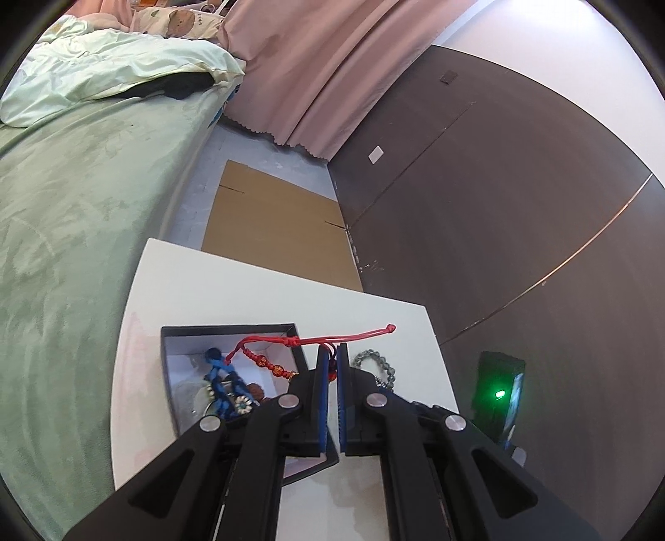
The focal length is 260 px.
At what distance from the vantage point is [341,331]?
31.3 centimetres

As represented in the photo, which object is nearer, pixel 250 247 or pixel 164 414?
pixel 164 414

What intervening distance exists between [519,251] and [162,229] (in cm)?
91.7

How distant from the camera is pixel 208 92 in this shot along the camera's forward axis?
0.487 m

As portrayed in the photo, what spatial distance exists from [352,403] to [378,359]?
9.87 inches

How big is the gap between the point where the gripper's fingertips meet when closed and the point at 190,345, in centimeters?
11.5

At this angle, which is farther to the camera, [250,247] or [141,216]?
[250,247]

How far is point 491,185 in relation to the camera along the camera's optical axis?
0.705 m

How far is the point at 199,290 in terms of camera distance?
9.05 inches

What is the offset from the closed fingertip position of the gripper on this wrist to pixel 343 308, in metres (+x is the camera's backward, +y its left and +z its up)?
(-0.205, -0.014, 0.003)

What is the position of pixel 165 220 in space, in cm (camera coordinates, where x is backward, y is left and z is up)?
(-44.2, 35.2, 13.5)

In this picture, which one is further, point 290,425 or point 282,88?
point 282,88

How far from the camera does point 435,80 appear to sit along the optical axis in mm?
953

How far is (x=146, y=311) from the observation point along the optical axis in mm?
183

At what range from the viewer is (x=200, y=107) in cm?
43.9

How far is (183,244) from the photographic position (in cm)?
74.3

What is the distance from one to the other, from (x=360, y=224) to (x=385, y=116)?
714 millimetres

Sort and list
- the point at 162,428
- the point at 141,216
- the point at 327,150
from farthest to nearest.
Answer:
1. the point at 327,150
2. the point at 141,216
3. the point at 162,428

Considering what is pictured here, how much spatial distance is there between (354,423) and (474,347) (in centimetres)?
75.5

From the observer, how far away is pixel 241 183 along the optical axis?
3.538 feet

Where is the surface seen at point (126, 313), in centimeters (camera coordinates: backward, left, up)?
(-16.9, 18.0, -2.5)

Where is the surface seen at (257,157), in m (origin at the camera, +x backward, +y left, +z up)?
(-1.280, 0.429, 0.721)

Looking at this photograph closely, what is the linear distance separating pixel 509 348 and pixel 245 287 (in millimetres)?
697

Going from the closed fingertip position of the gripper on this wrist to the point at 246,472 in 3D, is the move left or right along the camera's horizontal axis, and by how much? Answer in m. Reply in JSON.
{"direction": "left", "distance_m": 0.020}

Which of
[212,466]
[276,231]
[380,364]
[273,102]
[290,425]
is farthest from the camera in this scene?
[273,102]

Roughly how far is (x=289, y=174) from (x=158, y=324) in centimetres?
136.0

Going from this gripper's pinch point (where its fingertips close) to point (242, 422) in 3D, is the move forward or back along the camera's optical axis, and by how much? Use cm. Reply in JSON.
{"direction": "back", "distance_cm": 6.2}
